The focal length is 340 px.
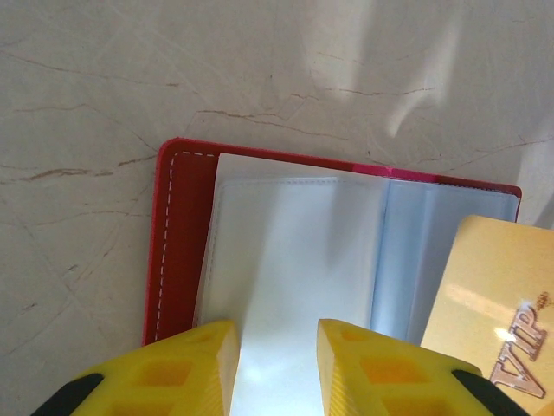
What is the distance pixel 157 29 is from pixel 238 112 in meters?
0.027

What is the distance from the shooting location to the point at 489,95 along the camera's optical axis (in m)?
0.142

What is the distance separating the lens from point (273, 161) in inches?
3.73

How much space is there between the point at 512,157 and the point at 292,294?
0.424ft

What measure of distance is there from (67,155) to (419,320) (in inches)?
5.02

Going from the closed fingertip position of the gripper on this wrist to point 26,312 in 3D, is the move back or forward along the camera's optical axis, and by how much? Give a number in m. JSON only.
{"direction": "back", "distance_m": 0.017}

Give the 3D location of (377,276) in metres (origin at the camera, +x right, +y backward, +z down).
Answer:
(0.037, -0.119, 0.023)

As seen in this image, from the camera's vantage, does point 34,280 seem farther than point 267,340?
No

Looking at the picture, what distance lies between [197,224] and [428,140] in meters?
0.093

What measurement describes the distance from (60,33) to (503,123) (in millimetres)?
167

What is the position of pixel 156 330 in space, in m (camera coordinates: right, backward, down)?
(-0.030, -0.088, 0.032)

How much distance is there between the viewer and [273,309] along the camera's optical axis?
9.8 cm

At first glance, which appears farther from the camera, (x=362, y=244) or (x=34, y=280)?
(x=362, y=244)

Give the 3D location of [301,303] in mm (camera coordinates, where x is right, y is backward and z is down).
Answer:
(9, -103, 28)

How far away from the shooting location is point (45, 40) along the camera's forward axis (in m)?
0.070

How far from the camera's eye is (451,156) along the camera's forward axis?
0.136m

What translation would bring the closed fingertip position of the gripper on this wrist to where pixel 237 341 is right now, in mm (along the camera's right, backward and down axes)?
(-10, -1, 1)

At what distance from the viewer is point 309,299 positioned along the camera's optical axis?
0.340 ft

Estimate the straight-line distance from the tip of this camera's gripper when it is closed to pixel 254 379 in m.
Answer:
0.016

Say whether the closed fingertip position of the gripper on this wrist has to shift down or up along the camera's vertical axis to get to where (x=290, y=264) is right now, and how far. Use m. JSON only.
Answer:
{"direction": "up", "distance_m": 0.019}

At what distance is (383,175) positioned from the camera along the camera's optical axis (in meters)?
0.117

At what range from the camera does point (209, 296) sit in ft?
0.293

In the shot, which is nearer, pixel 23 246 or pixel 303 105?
pixel 23 246

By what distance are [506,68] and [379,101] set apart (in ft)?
0.249

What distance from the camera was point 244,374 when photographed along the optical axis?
0.318 ft
